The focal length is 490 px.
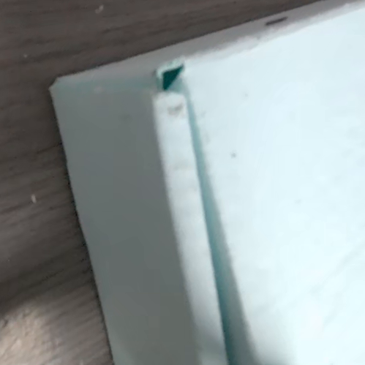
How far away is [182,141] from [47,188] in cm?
4.4

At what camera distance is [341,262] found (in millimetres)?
111

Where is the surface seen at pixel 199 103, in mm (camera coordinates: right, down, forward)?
(3, -13, 82)

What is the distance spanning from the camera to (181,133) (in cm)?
8.2

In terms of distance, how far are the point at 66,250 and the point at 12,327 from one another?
0.066 feet

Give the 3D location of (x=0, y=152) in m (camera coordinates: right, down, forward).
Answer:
(-0.040, -0.006, 0.103)

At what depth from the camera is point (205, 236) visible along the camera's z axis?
0.087m

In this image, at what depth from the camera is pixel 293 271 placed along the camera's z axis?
0.101 meters

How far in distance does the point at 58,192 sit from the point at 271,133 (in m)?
0.051

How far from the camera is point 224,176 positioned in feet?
0.285

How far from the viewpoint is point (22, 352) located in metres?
0.113

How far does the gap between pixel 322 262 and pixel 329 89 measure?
1.33 inches

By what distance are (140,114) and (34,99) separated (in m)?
0.036

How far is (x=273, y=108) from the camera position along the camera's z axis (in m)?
0.094

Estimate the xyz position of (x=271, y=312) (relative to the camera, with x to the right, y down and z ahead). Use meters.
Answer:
(0.016, 0.022, 0.096)

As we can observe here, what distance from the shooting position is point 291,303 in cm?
10.0

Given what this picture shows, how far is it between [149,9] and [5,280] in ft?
0.238

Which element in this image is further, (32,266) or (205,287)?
(32,266)

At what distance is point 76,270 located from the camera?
120 mm
